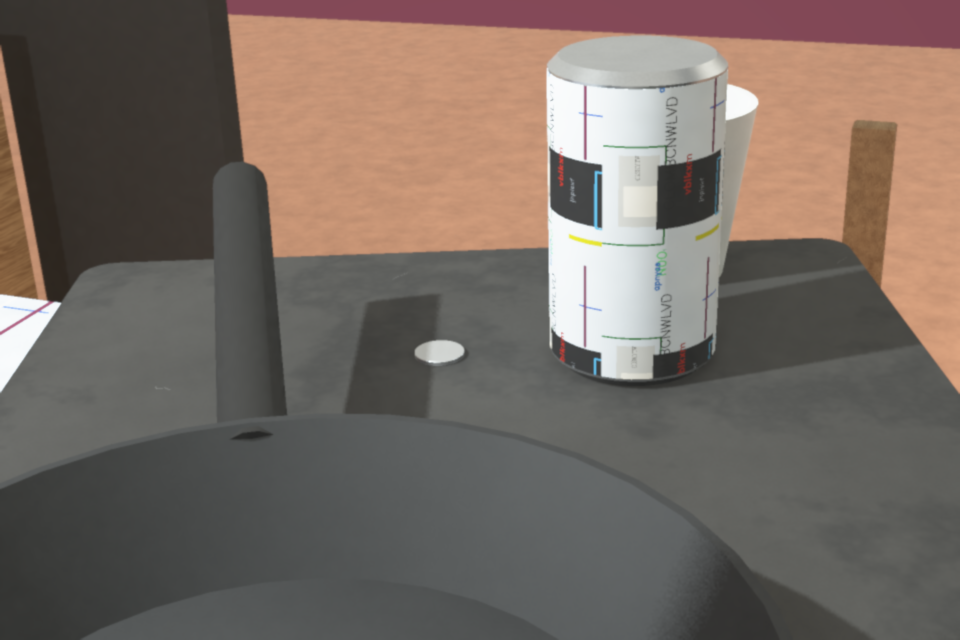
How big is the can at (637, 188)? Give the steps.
Real span ≈ 13.2 cm
Edges: (637, 36), (637, 385)
Span in pixels = 385 − 36 = 349 px
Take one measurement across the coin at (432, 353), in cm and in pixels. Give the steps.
Real span ≈ 1.9 cm
Edges: (415, 353), (463, 353)
Span in pixels = 463 − 415 = 48 px
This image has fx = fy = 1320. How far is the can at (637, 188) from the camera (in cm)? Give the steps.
Depth = focal length × real span ÷ span in pixels = 1320 × 13.2 ÷ 349 = 49.9 cm
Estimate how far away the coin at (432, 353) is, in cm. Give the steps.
Depth = focal length × real span ÷ span in pixels = 1320 × 1.9 ÷ 48 = 52.2 cm
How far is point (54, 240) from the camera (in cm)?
212.9
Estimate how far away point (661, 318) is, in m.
0.492
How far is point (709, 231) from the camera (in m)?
0.489
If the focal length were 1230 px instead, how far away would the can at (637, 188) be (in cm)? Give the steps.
Depth = focal length × real span ÷ span in pixels = 1230 × 13.2 ÷ 349 = 46.5 cm
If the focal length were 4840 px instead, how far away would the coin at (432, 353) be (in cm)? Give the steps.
Depth = focal length × real span ÷ span in pixels = 4840 × 1.9 ÷ 48 = 191.6 cm
